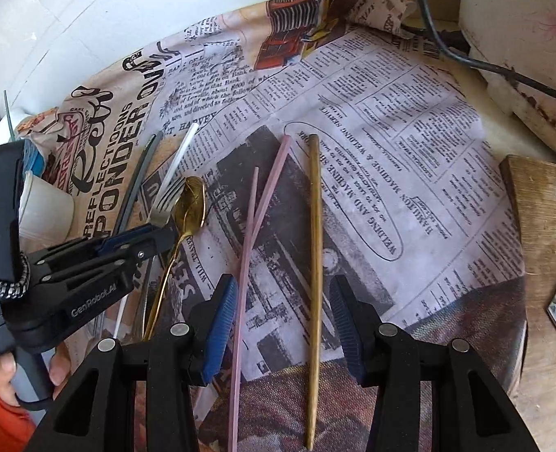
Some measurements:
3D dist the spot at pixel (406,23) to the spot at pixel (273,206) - 217 millimeters
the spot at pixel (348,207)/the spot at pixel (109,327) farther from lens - the spot at pixel (109,327)
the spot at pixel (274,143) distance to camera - 191 millimeters
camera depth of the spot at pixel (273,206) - 177 millimeters
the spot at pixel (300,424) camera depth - 129 millimeters
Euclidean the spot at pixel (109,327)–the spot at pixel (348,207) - 245 millimeters
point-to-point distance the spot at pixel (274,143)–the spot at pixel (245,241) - 80 millimeters
